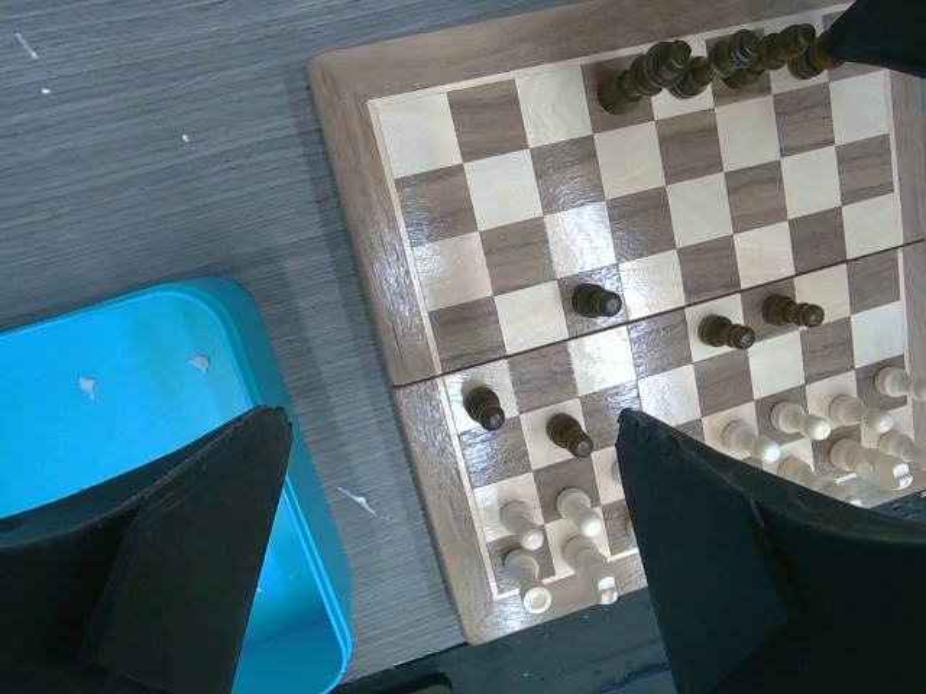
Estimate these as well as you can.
Query: A stop to keep the dark pawn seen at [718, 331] from being dragged toward the gripper should go on which side of the dark pawn, right or left, in the camera's view?
Result: Left
Query: Trimming the image from the top edge downward, which of the board square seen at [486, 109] or the dark pawn stays visible longer?
Result: The dark pawn
Query: Suppose someone exchanges the positions of the board square and the dark pawn; where would the board square sit relative to the dark pawn in the photo, left or right?
Result: Right
Query: If the blue tray seen at [107, 393] were pushed sideways toward the image's middle, would it go left or right?
Result: Right
